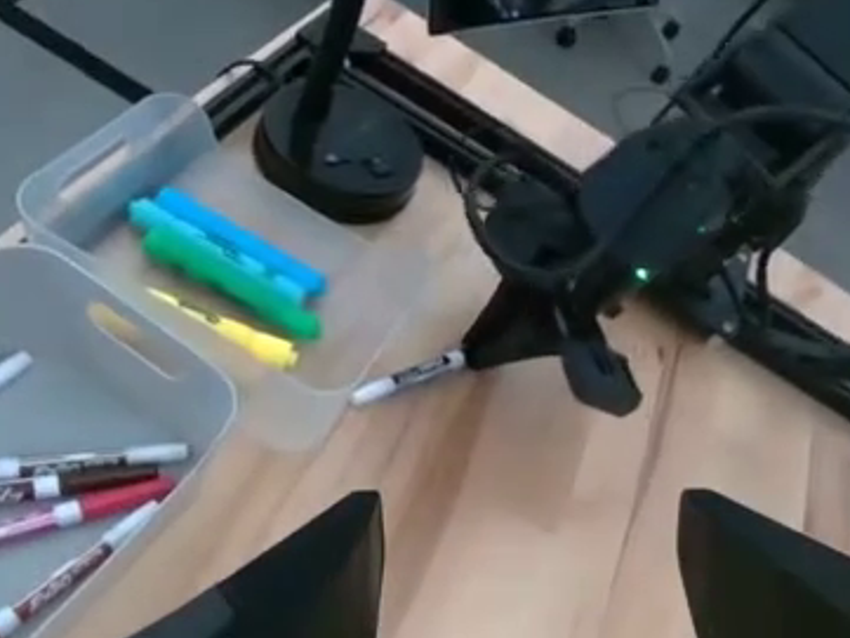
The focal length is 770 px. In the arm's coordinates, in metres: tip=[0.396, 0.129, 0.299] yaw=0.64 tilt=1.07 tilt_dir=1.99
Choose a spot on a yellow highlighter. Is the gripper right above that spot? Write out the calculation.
Yellow highlighter: at (264, 344)
Where the gripper would land: below the picture
Offset right in the picture ≈ -0.034 m
Offset up in the picture ≈ 0.258 m
Picture right, in the arm's axes = (cos(yaw), sin(yaw)) = (cos(0.64), sin(0.64)) = (0.802, 0.597)
Picture up, in the arm's axes = (-sin(yaw), cos(yaw)) = (-0.597, 0.802)
Move = offset right × picture right + offset up × picture up = -0.034 × (0.802, 0.597) + 0.258 × (-0.597, 0.802) = (-0.181, 0.187) m
New position = tip + move = (0.396, 0.129) + (-0.181, 0.187) = (0.215, 0.316) m
Length of the move = √((-0.181)² + 0.187²) = 0.260 m
Lined up (within 0.02 m)? 0.260 ≥ 0.02, so no
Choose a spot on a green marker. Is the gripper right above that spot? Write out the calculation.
Green marker: at (170, 248)
Where the gripper would land: below the picture
Offset right in the picture ≈ -0.101 m
Offset up in the picture ≈ 0.311 m
Picture right, in the arm's axes = (cos(yaw), sin(yaw)) = (cos(0.64), sin(0.64)) = (0.802, 0.597)
Picture up, in the arm's axes = (-sin(yaw), cos(yaw)) = (-0.597, 0.802)
Move = offset right × picture right + offset up × picture up = -0.101 × (0.802, 0.597) + 0.311 × (-0.597, 0.802) = (-0.267, 0.189) m
New position = tip + move = (0.396, 0.129) + (-0.267, 0.189) = (0.129, 0.318) m
Length of the move = √((-0.267)² + 0.189²) = 0.327 m
Lined up (within 0.02 m)? 0.327 ≥ 0.02, so no
